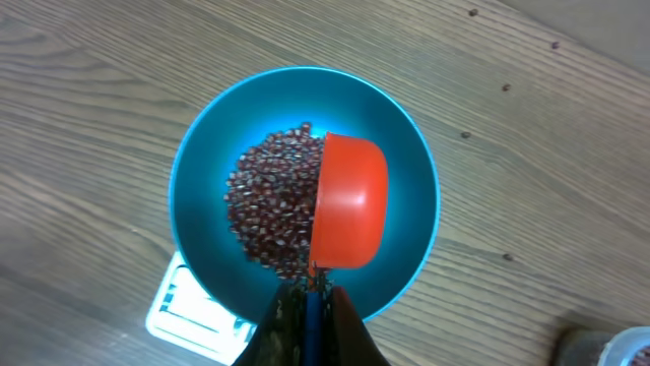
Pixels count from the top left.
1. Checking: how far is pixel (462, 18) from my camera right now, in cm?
34.7
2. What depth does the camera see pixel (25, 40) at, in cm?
29.6
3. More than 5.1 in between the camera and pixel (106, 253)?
Yep
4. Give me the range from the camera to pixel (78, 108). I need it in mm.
293
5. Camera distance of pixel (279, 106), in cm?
24.6
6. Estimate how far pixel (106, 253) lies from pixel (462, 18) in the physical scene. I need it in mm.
413
